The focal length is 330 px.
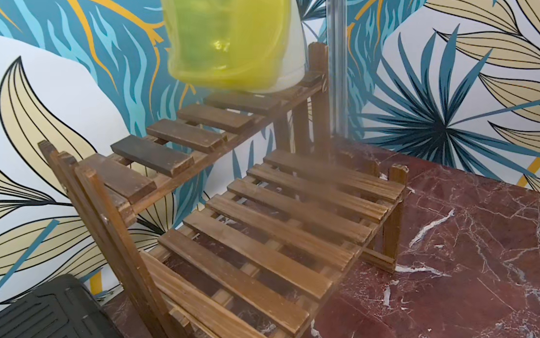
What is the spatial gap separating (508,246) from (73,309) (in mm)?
643

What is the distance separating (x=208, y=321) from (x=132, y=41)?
40.2cm

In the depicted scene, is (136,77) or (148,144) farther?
(136,77)

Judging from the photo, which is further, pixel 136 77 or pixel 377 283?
pixel 136 77

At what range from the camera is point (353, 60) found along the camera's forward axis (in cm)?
83.8

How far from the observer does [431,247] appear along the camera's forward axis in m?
0.526

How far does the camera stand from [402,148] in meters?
0.840

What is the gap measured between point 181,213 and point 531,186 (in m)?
0.705

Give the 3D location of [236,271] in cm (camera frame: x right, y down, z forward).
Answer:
(-3.6, 10.2, 33.5)

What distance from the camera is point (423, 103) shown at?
0.755 m

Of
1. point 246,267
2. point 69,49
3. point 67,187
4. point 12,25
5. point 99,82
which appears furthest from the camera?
point 99,82

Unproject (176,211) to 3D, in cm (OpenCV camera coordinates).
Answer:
(-18.0, 8.0, 62.3)

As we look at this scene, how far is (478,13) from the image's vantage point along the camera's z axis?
62.1 centimetres

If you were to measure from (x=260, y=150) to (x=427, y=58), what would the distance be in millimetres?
394

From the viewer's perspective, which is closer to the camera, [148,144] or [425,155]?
[148,144]

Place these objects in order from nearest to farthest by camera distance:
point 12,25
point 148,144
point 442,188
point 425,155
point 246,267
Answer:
1. point 148,144
2. point 246,267
3. point 12,25
4. point 442,188
5. point 425,155

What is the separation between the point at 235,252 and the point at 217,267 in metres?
0.027

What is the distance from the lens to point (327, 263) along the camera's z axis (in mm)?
332

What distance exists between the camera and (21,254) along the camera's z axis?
44.8 centimetres

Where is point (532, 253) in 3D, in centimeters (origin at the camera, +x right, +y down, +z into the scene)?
(40.1, 12.2, 49.0)

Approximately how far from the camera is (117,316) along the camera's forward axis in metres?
0.487

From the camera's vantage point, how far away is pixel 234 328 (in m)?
0.279

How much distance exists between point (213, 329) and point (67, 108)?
358 mm
